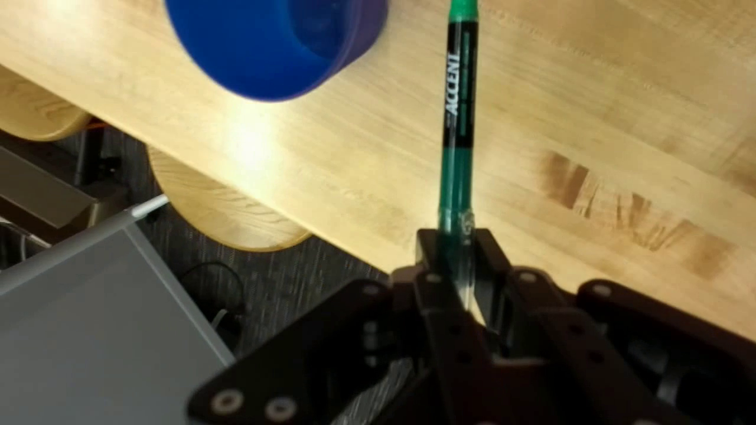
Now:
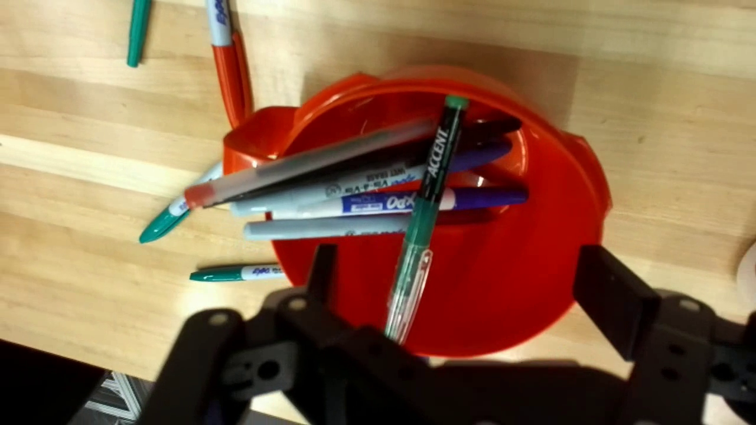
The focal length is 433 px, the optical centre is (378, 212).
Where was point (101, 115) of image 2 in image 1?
out of view
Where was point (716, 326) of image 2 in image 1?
on the gripper
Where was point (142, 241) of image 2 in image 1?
out of view
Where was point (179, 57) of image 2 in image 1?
out of view
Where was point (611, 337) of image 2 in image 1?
on the gripper
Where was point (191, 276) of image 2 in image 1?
out of view
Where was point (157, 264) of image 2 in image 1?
out of view
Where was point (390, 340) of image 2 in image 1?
on the gripper
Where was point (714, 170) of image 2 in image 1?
out of view
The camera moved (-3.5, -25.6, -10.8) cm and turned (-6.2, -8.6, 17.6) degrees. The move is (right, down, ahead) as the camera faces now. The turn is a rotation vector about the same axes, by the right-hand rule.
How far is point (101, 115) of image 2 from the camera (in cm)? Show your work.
Match in image 1: out of view, so can't triangulate
Depth ≈ 28.4 cm
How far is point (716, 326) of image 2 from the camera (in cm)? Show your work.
Match in image 1: it moves with the camera, so can't triangulate
Depth ≈ 11.0 cm
